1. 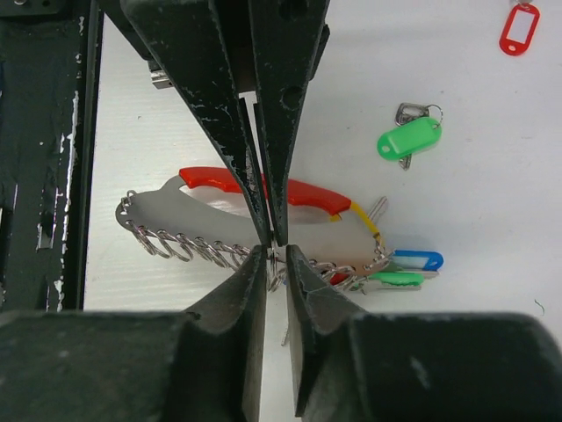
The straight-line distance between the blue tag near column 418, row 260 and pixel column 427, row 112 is 4.5 inches.
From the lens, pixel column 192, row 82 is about 4.0 inches away.
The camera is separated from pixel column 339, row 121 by 10.1 inches.
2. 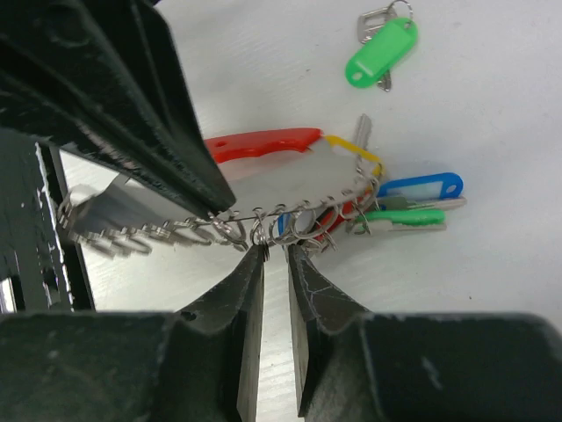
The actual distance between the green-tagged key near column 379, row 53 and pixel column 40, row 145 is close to 9.9 inches.
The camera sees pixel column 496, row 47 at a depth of 7.6 inches.
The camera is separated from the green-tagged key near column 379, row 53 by 7.9 inches.
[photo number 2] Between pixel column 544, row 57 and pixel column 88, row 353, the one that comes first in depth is pixel column 88, row 353.
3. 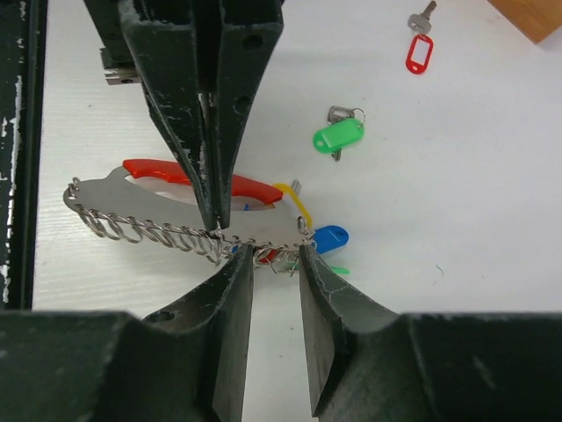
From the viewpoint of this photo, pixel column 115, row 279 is 9.3 inches away.
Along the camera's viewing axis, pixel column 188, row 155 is 6.1 inches out.
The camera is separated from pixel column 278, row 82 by 12.0 inches.
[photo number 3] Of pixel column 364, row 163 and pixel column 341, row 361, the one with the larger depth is pixel column 364, row 163.
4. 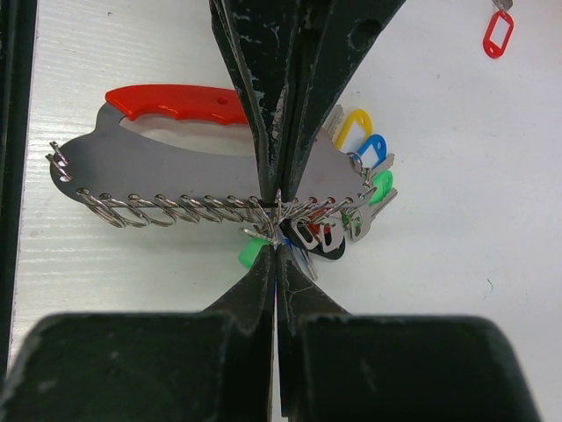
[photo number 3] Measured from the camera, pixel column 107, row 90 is 10.7 inches away.
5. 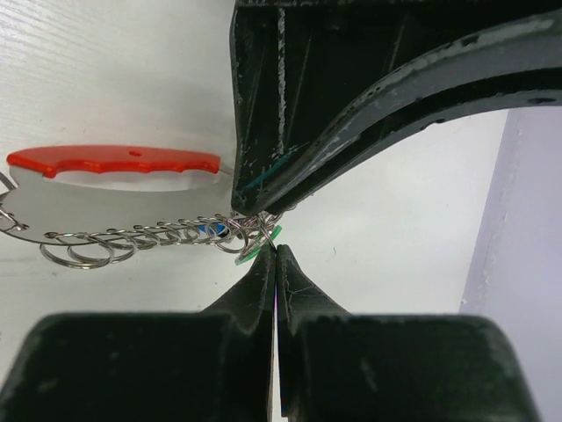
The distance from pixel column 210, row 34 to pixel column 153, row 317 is 9.0 inches.
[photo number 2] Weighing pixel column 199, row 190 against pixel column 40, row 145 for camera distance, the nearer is pixel column 199, row 190.
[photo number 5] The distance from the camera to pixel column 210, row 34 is 8.7 inches.
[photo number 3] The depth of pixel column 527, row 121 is 13.9 inches.
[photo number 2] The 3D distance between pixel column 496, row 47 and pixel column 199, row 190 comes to 7.4 inches.
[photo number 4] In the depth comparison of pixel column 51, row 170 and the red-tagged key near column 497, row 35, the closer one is pixel column 51, row 170.
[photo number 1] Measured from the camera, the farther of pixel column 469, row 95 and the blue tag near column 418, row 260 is pixel column 469, row 95.
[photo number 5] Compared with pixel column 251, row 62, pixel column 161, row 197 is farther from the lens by 3.6 inches.
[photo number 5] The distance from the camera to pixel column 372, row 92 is 3.6 inches.
